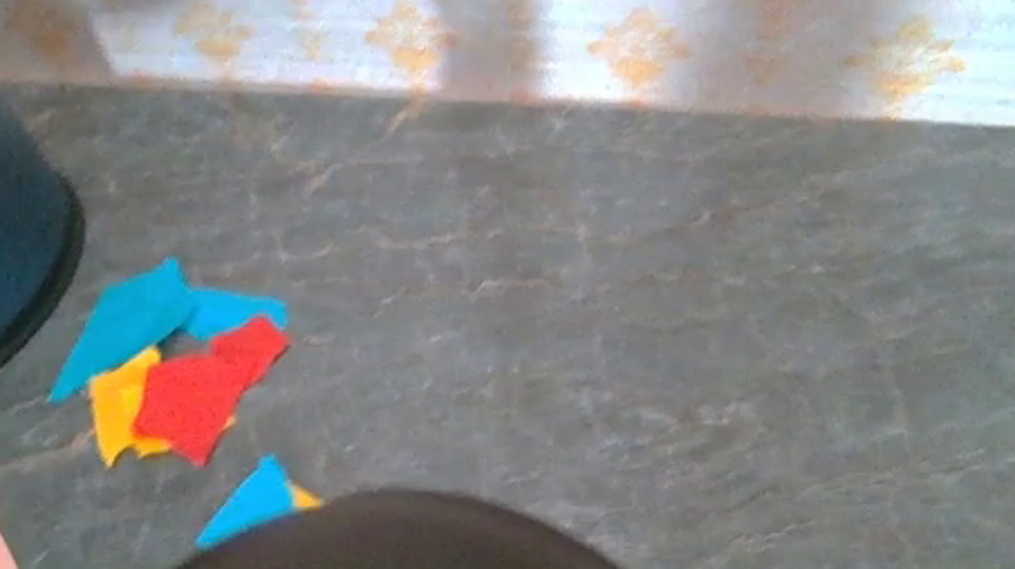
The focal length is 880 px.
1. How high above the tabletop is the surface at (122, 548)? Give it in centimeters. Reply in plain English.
Relative to the tabletop, the height of the surface at (122, 548) is 0 cm.
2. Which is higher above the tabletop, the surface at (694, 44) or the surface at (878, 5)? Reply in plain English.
The one that's higher is the surface at (878, 5).
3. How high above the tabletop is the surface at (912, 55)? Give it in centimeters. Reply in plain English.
The surface at (912, 55) is 4 cm above the tabletop.
